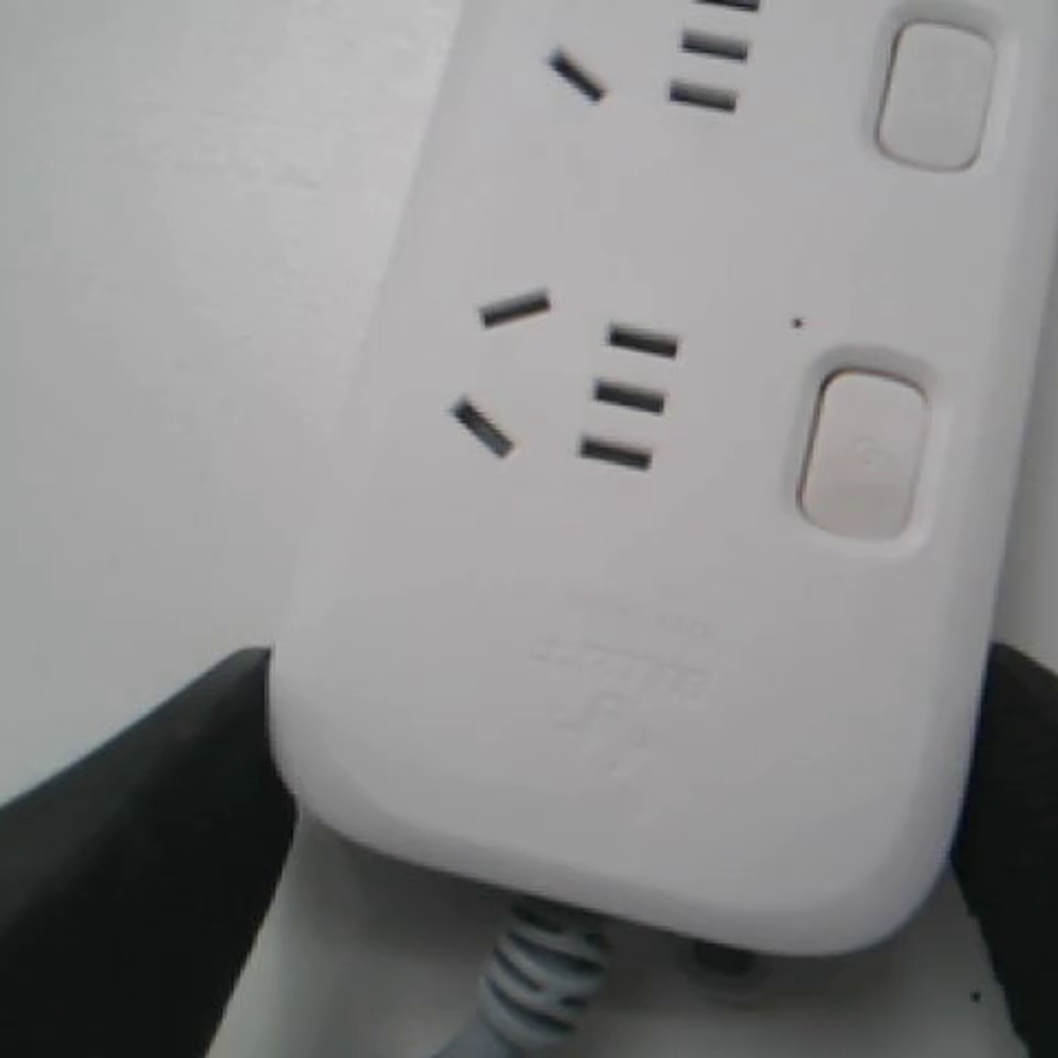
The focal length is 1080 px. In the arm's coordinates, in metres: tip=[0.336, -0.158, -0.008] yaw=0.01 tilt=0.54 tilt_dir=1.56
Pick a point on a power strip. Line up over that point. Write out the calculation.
Power strip: at (640, 552)
Where the gripper would land: (628, 769)
Error right in the picture ≈ 0.000 m
Error up in the picture ≈ 0.023 m
Picture right, in the arm's axes = (cos(yaw), sin(yaw)) = (cos(0.01), sin(0.01)) = (1.000, 0.010)
Picture up, in the arm's axes = (-sin(yaw), cos(yaw)) = (-0.010, 1.000)
Move = error right × picture right + error up × picture up = 0.000 × (1.000, 0.010) + 0.023 × (-0.010, 1.000) = (0.000, 0.023) m
Target = tip + move = (0.336, -0.158) + (0.000, 0.023) = (0.336, -0.135) m
Distance to move = √(0.000² + 0.023²) = 0.023 m
Lined up to begin with (within 0.02 m)? 0.023 ≥ 0.02, so no
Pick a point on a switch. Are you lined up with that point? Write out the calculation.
Switch: at (865, 452)
Where the gripper would land: (628, 769)
Error right in the picture ≈ 0.023 m
Error up in the picture ≈ 0.034 m
Picture right, in the arm's axes = (cos(yaw), sin(yaw)) = (cos(0.01), sin(0.01)) = (1.000, 0.010)
Picture up, in the arm's axes = (-sin(yaw), cos(yaw)) = (-0.010, 1.000)
Move = error right × picture right + error up × picture up = 0.023 × (1.000, 0.010) + 0.034 × (-0.010, 1.000) = (0.023, 0.034) m
Target = tip + move = (0.336, -0.158) + (0.023, 0.034) = (0.359, -0.124) m
Distance to move = √(0.023² + 0.034²) = 0.041 m
Lined up (within 0.02 m)? 0.041 ≥ 0.02, so no
